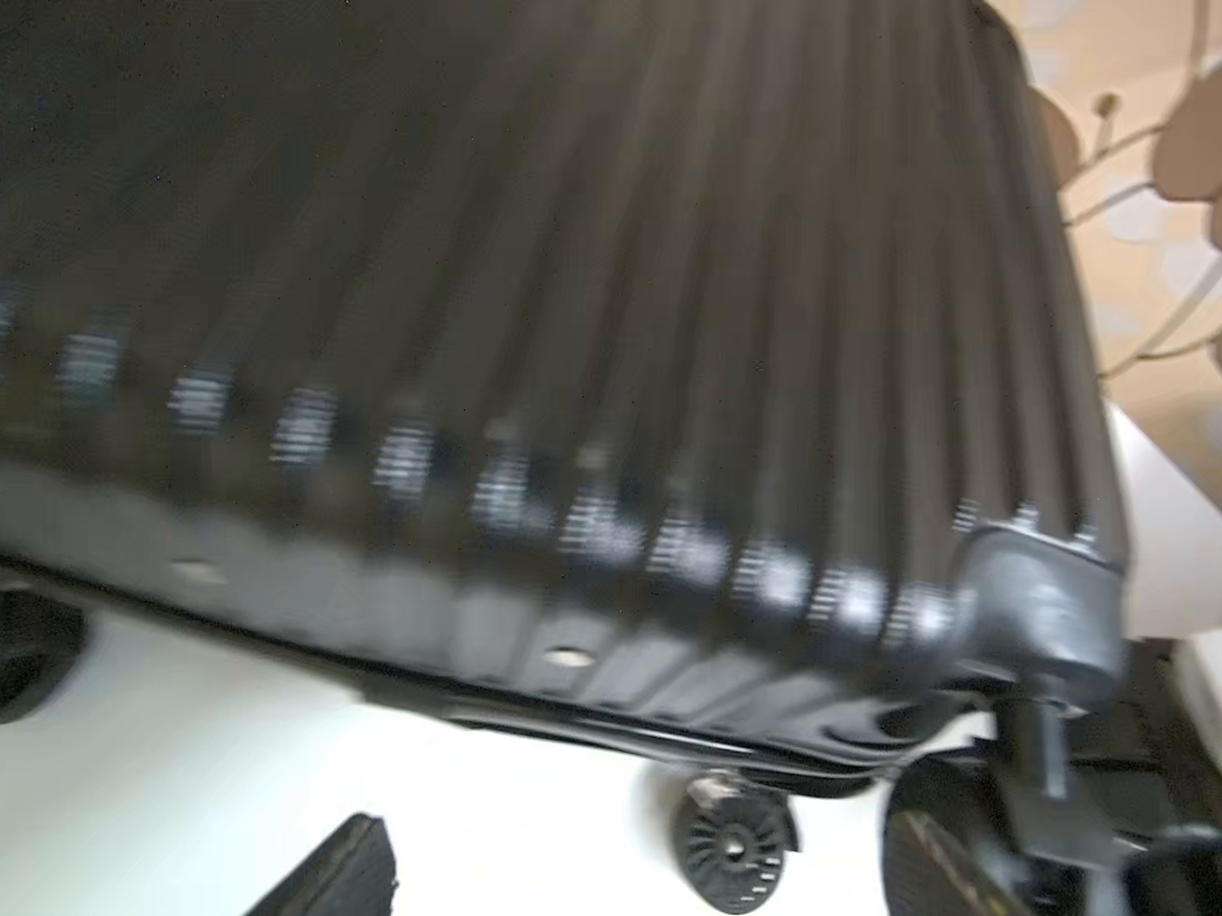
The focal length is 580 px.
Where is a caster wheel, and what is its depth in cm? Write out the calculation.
Pixel: (737, 832)
Endpoints: (676, 816), (782, 869)
Span in the image = √((782 - 676)² + (869 - 816)²) = 119 px
Physical span ≈ 5.6 cm
Distance = focal length · physical span / span in the image = 580 · 5.6 / 119 = 27.3 cm
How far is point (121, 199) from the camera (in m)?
0.122
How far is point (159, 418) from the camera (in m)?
0.114
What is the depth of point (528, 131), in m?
0.158
